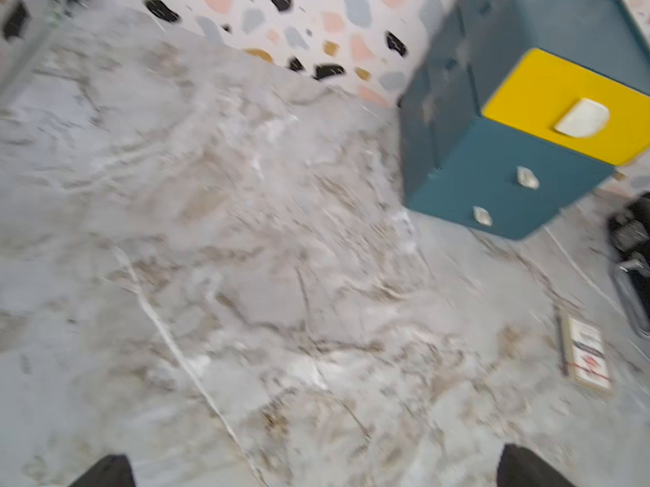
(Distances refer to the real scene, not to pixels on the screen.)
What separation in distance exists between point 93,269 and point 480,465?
16.12 inches

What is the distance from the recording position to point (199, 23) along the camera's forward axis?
549mm

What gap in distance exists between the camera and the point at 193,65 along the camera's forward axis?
0.507 meters

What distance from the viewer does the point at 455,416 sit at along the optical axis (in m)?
0.388

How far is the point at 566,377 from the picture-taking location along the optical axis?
45.9cm

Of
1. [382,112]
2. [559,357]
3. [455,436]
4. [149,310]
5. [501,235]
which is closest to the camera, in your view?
[149,310]

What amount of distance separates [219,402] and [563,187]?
0.434 m

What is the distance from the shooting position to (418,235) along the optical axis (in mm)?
492

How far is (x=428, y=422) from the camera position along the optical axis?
376 millimetres

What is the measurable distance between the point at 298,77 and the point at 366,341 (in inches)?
14.84

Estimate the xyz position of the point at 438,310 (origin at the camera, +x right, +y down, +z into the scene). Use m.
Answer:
(0.132, 0.075, 0.446)

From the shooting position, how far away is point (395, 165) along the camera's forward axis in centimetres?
54.1

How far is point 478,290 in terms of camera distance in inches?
18.90

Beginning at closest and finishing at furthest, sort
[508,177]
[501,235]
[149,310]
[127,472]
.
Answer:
[127,472]
[149,310]
[508,177]
[501,235]

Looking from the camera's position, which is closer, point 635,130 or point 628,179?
point 635,130

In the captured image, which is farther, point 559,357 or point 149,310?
point 559,357

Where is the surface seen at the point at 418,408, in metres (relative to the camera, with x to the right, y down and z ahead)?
(0.094, 0.156, 0.379)

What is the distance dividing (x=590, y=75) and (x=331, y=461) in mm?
389

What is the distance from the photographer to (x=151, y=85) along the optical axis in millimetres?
467

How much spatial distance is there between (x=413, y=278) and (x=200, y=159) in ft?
0.930

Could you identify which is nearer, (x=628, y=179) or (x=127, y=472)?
(x=127, y=472)

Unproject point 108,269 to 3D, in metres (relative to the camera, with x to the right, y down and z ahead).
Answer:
(-0.200, 0.023, 0.345)

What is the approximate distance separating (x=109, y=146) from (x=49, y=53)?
0.476 ft
